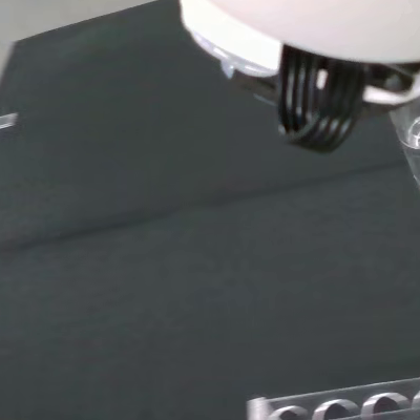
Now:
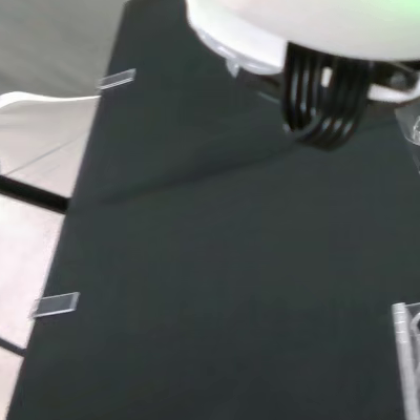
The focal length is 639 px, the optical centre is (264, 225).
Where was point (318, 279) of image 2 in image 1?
[188, 357]
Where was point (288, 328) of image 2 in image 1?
[151, 411]
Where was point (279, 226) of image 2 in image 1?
[153, 295]
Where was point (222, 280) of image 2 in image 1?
[85, 354]
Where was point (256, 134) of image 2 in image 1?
[137, 194]
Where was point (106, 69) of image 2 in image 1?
out of view
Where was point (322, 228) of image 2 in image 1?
[197, 299]
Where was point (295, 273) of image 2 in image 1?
[164, 349]
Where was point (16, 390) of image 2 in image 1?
out of view
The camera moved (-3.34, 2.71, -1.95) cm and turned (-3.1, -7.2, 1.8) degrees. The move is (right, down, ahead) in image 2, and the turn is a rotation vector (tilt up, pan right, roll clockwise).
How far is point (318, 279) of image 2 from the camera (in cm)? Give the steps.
Same point in image 1: (188, 357)
Lens distortion: small
With the camera's turn undone = (188, 357) rotated by (3.1, 7.2, -1.8) degrees = (273, 322)
Disparity in x = 273 - 318 = -45 px
Pixels from centre = 273 - 264 = 9 px
Depth = (focal length * move right - pixels from centre * move ahead) / disparity = (639 * (-3.34) - 9 * (-1.95)) / (-45) = (-2134.26 - (-17.55)) / (-45) = -2116.71 / (-45) = 47.0 cm
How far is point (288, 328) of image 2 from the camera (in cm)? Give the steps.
Same point in image 1: (151, 411)
Lens distortion: small
With the camera's turn undone = (151, 411) rotated by (3.1, 7.2, -1.8) degrees = (239, 374)
Disparity in x = 239 - 288 = -49 px
Pixels from centre = 239 - 264 = -25 px
Depth = (focal length * move right - pixels from centre * move ahead) / disparity = (639 * (-3.34) - (-25) * (-1.95)) / (-49) = (-2134.26 - 48.75) / (-49) = -2183.01 / (-49) = 44.6 cm
